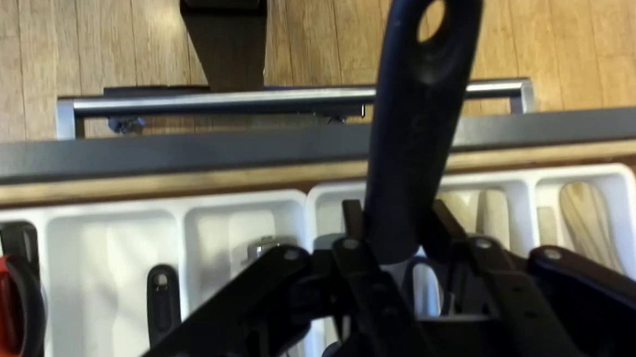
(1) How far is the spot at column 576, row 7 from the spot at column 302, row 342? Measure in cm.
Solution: As the crow flies, the spot at column 576, row 7 to the spot at column 302, row 342 is 141.6cm.
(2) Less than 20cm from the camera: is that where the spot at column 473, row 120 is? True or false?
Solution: False.
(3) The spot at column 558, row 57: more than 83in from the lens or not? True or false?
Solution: False.
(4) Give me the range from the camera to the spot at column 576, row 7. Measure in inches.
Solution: The estimated depth of the spot at column 576, row 7 from the camera is 49.9in.
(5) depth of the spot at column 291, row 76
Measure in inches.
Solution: The spot at column 291, row 76 is at a depth of 43.8in.
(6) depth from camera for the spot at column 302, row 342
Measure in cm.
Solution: The spot at column 302, row 342 has a depth from the camera of 32.0cm.
